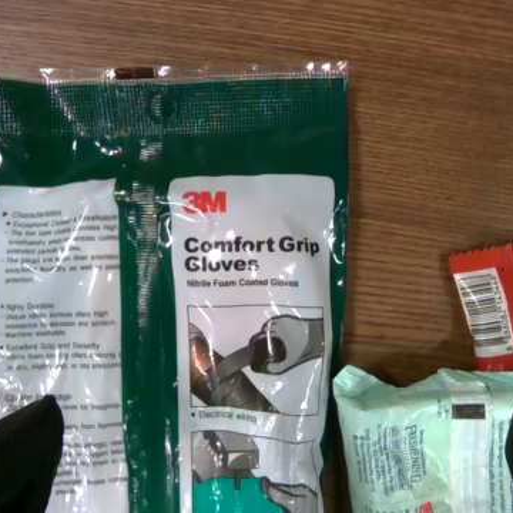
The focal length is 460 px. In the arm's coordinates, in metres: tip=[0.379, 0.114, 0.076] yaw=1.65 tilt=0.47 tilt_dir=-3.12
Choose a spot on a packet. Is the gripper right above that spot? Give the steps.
Packet: at (234, 197)
Going straight down, the gripper lands at: (278, 358)
Error right in the picture ≈ -0.017 m
Error up in the picture ≈ 0.060 m
Picture right, in the arm's axes = (cos(yaw), sin(yaw)) = (cos(1.65), sin(1.65)) = (-0.079, 0.997)
Picture up, in the arm's axes = (-sin(yaw), cos(yaw)) = (-0.997, -0.079)
Move = error right · picture right + error up · picture up = -0.017 · (-0.079, 0.997) + 0.060 · (-0.997, -0.079) = (-0.058, -0.022) m
Target = tip + move = (0.379, 0.114) + (-0.058, -0.022) = (0.321, 0.092) m
Length of the move = √((-0.058)² + (-0.022)²) = 0.062 m
Lined up (within 0.02 m)? 0.062 ≥ 0.02, so no
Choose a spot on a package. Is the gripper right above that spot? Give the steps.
Package: at (496, 277)
Going straight down, the gripper lands at: (278, 358)
Error right in the picture ≈ 0.084 m
Error up in the picture ≈ 0.030 m
Picture right, in the arm's axes = (cos(yaw), sin(yaw)) = (cos(1.65), sin(1.65)) = (-0.079, 0.997)
Picture up, in the arm's axes = (-sin(yaw), cos(yaw)) = (-0.997, -0.079)
Move = error right · picture right + error up · picture up = 0.084 · (-0.079, 0.997) + 0.030 · (-0.997, -0.079) = (-0.037, 0.081) m
Target = tip + move = (0.379, 0.114) + (-0.037, 0.081) = (0.342, 0.195) m
Length of the move = √((-0.037)² + 0.081²) = 0.089 m
Lined up (within 0.02 m)? 0.089 ≥ 0.02, so no
